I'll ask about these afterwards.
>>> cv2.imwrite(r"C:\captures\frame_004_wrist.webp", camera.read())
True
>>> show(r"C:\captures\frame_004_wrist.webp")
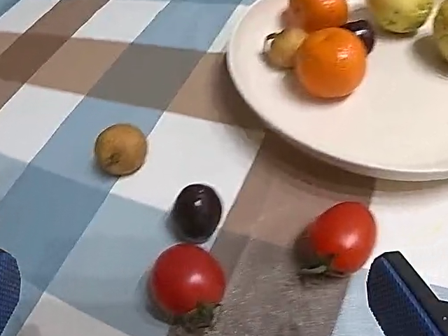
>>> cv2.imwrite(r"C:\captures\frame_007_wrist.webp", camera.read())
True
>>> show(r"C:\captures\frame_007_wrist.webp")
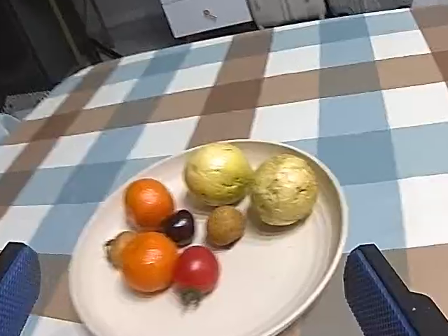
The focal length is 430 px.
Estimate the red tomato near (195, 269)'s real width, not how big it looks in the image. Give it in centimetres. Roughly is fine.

About 3 cm.

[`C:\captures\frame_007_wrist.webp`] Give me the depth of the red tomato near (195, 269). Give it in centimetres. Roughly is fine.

About 26 cm from the camera.

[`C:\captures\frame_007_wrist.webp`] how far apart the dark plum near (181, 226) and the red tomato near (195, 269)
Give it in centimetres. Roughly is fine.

approx 5 cm

